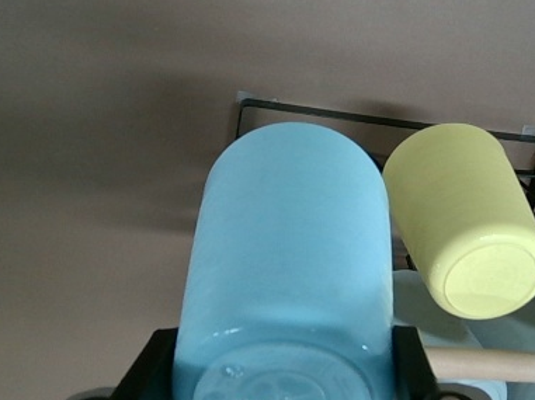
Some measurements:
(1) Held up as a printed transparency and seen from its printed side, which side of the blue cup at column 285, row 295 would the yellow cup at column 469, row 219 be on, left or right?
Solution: right
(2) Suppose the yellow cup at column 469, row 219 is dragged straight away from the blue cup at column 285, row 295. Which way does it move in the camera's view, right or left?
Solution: right
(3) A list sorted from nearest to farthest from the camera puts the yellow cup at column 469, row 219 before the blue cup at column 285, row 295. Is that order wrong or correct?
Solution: wrong
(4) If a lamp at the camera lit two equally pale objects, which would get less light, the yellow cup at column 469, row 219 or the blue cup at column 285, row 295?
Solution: the yellow cup
